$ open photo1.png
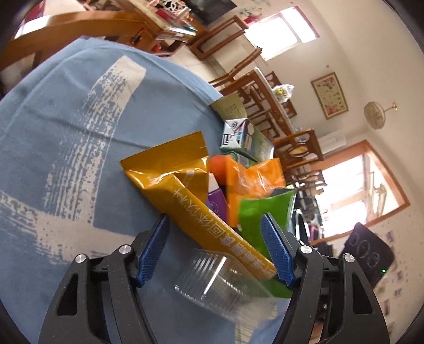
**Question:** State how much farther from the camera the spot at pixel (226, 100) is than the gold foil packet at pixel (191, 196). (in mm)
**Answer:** 138

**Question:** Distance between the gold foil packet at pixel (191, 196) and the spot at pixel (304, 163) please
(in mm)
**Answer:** 1901

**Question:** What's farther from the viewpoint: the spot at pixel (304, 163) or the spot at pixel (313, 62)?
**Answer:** spot at pixel (313, 62)

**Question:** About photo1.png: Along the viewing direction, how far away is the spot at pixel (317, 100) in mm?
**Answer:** 2632

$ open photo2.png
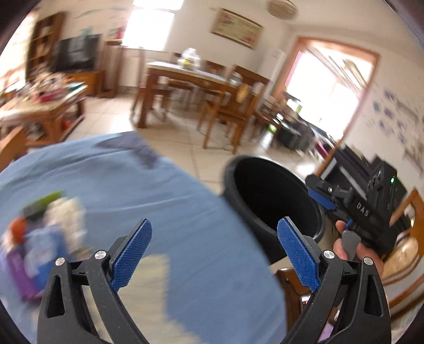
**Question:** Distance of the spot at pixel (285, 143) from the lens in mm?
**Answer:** 2734

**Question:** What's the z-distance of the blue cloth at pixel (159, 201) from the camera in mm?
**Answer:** 223

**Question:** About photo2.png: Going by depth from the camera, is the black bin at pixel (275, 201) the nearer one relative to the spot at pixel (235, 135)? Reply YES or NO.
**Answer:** YES

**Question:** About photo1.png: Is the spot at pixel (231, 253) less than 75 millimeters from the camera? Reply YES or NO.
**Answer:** NO

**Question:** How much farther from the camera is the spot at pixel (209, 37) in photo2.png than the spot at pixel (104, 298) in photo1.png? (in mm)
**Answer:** 2206

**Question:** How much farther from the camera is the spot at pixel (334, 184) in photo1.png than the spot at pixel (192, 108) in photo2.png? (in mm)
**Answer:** 714

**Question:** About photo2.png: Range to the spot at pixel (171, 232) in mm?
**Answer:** 195

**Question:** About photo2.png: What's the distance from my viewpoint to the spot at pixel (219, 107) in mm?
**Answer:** 1567

